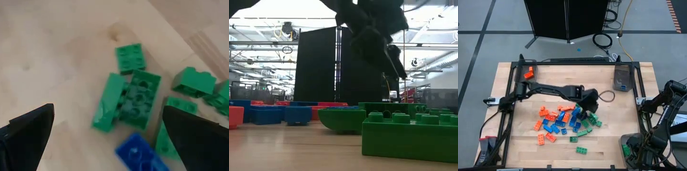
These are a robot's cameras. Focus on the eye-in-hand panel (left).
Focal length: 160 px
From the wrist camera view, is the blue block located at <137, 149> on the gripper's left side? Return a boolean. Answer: False
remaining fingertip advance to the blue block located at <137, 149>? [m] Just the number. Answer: 0.036
